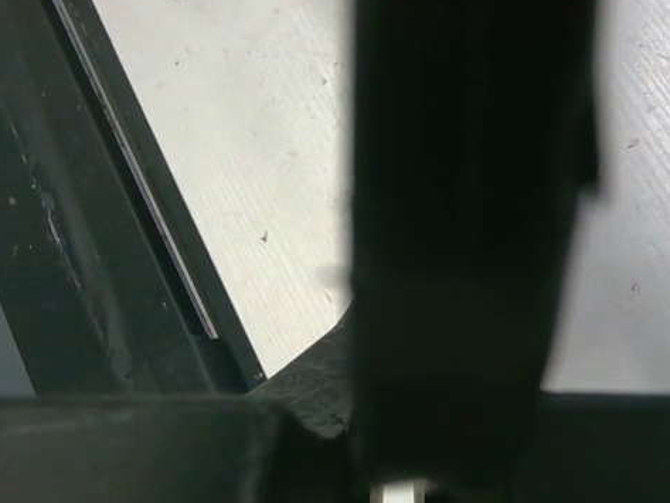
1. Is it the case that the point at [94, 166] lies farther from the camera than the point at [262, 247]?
yep
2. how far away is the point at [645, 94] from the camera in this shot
Somewhere near 24.6 cm.
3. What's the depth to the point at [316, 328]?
32.9 cm.
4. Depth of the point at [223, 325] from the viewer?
Somewhere near 36.4 cm.
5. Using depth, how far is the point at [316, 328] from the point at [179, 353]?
The distance is about 9.5 cm.
